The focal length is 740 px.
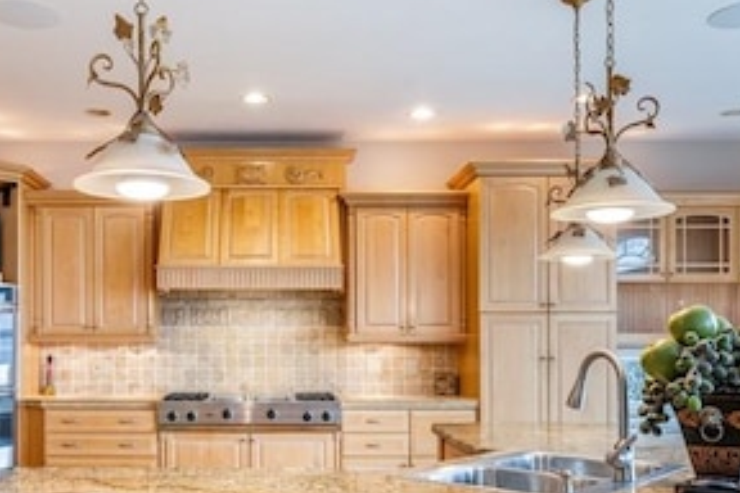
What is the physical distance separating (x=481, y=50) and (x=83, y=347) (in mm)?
3303

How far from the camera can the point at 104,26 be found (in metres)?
3.41

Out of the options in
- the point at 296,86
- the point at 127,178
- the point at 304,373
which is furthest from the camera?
the point at 304,373

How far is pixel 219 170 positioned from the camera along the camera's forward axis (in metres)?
4.89

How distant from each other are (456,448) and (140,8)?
2.13 metres

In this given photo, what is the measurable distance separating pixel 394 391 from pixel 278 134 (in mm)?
1959

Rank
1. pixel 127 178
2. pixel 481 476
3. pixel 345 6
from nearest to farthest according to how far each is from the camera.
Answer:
pixel 127 178 < pixel 481 476 < pixel 345 6

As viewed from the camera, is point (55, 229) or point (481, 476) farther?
point (55, 229)

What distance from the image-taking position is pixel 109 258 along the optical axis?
16.1 ft

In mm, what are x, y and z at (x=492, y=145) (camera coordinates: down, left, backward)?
(-680, -840, -5424)

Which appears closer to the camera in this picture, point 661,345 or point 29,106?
point 661,345

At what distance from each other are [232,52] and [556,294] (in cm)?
245

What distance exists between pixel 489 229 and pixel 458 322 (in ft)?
2.15

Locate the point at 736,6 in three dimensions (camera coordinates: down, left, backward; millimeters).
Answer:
(-992, -1545, -3439)

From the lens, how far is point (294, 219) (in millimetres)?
4899

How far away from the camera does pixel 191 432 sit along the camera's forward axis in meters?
4.48

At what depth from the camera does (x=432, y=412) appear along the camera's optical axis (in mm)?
4622

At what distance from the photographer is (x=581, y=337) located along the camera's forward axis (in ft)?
15.5

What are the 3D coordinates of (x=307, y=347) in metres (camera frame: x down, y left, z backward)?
(0.74, 0.46, -5.14)

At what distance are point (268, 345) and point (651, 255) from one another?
2.71m

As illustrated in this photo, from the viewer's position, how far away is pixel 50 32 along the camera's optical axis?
346cm

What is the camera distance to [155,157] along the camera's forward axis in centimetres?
161

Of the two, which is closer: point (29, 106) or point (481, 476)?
point (481, 476)
